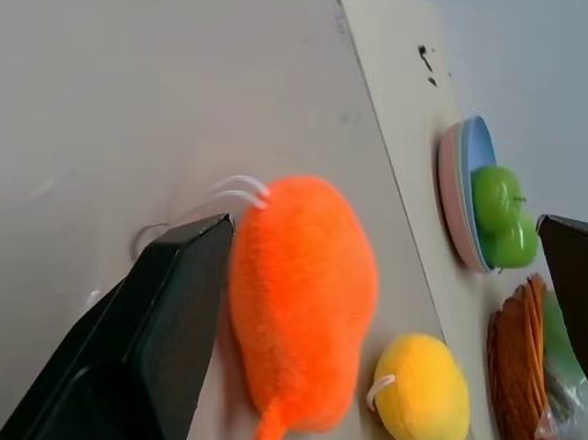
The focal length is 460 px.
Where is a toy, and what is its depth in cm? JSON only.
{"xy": [304, 269], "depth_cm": 16.3}
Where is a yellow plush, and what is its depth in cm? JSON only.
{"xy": [420, 394], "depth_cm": 25.1}
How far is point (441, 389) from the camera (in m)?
0.258
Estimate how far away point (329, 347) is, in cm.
16.9
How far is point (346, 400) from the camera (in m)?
0.179
